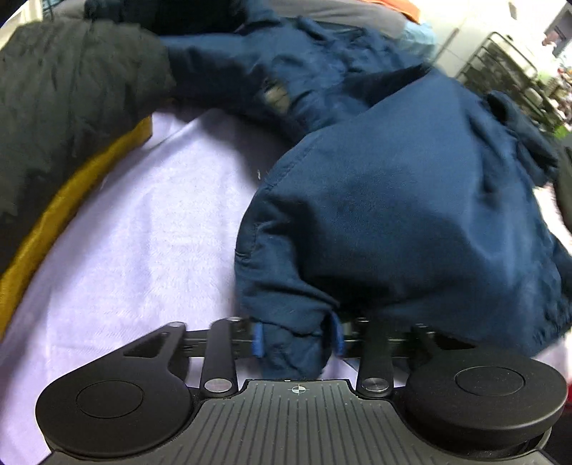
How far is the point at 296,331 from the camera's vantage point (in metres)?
0.11

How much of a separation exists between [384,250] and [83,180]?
0.706 feet

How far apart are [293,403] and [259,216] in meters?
0.09

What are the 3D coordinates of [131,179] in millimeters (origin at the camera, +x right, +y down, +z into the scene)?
(-147, -57, 200)

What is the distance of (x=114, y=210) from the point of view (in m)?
0.18

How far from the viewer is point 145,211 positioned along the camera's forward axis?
193 millimetres

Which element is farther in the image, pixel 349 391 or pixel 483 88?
pixel 483 88

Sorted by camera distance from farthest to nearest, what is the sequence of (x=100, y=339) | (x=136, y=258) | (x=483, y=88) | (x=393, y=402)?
1. (x=483, y=88)
2. (x=136, y=258)
3. (x=100, y=339)
4. (x=393, y=402)

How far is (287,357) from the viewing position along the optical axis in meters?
0.11

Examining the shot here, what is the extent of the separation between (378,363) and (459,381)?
1.04 inches

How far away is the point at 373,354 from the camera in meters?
0.08

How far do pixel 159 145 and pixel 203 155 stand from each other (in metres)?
0.05

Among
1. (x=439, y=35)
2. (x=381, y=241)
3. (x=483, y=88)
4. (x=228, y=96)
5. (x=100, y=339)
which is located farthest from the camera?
(x=483, y=88)

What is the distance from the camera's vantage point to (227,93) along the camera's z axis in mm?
211

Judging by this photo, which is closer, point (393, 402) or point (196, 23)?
point (393, 402)

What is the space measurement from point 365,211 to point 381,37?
481 mm

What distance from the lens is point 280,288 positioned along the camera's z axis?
11.6 cm

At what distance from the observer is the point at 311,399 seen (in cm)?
5.8

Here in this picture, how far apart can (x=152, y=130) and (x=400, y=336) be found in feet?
0.86

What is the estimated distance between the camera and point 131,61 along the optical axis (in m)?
0.13

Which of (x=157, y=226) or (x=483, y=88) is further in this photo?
(x=483, y=88)

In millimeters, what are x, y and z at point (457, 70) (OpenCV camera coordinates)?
(947, -1012, 1097)

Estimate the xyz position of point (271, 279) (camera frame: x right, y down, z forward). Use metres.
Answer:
(-0.011, 0.016, 0.116)
